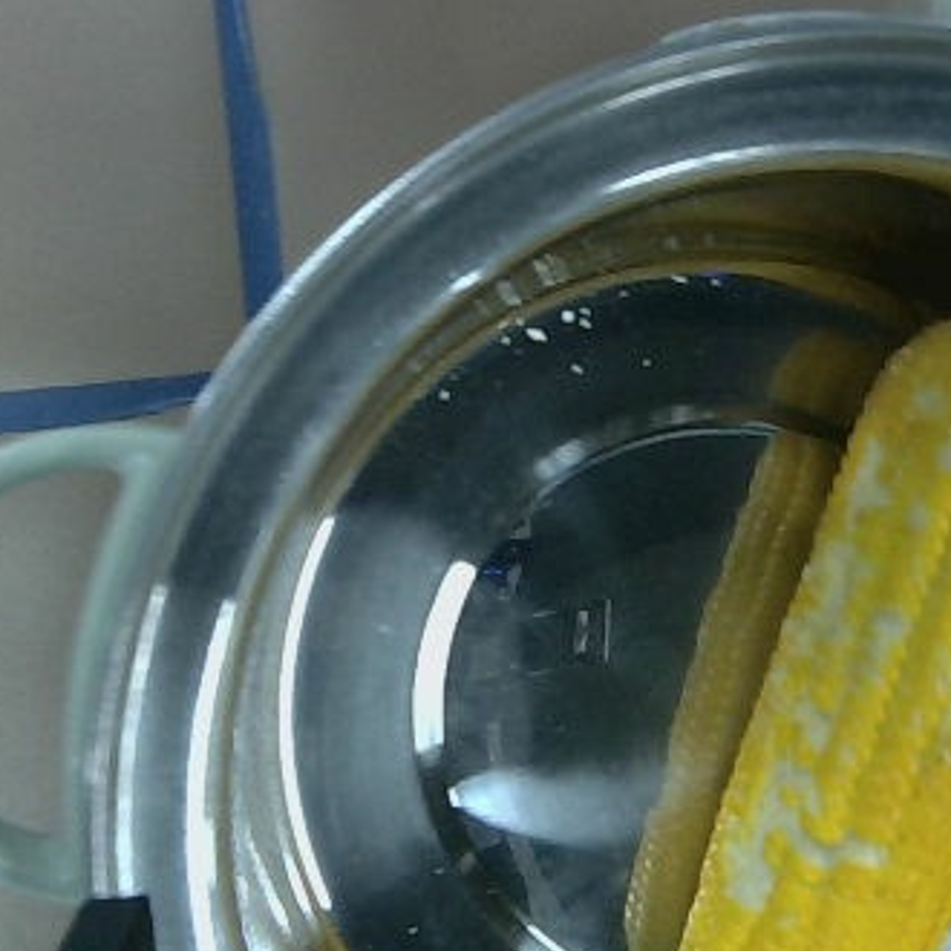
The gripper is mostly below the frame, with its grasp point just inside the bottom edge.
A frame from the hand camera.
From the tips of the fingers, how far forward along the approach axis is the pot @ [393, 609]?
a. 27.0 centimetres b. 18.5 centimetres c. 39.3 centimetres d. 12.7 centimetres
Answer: d.
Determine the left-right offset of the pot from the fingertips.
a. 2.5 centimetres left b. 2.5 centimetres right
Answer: a.
